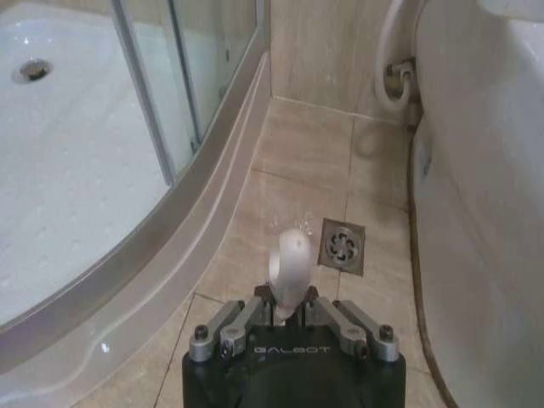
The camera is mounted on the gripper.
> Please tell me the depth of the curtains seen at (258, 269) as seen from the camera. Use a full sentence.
I can't spot any curtains.
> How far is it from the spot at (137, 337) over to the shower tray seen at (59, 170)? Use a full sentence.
The distance of the spot at (137, 337) from the shower tray seen at (59, 170) is about 38.5 centimetres.
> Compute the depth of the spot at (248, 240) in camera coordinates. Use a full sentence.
The spot at (248, 240) has a depth from the camera of 48.2 centimetres.
